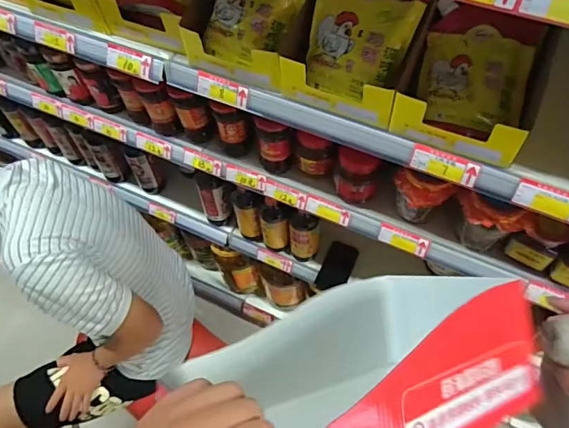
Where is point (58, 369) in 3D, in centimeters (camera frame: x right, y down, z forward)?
(-56.0, 38.5, 112.3)

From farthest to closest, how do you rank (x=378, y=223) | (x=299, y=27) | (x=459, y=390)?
(x=378, y=223) > (x=299, y=27) > (x=459, y=390)

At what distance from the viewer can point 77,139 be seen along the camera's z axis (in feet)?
3.96

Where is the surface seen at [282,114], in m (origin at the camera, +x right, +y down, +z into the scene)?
(-0.003, -0.153, 0.659)

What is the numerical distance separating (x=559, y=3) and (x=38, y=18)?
787mm

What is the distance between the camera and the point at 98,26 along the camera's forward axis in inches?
28.01

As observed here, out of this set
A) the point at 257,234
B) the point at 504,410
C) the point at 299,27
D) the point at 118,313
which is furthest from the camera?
the point at 257,234

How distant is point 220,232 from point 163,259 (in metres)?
0.17

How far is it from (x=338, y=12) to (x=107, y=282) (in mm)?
651

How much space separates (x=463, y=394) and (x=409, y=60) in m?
0.43

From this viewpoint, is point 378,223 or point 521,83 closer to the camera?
point 521,83

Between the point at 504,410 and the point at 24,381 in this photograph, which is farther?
the point at 24,381

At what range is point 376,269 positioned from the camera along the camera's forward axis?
1121 millimetres

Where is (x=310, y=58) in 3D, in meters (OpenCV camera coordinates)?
(0.037, -0.218, 0.598)

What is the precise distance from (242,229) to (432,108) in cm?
68.2

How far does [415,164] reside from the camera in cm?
58.2

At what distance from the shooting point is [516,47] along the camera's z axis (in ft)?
1.71

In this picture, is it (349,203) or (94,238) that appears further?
(94,238)

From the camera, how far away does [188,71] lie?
685 millimetres

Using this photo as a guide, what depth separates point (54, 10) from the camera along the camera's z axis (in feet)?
2.41

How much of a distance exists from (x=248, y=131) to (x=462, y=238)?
43.0 cm

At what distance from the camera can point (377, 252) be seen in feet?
3.69

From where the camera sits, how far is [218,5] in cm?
63.0
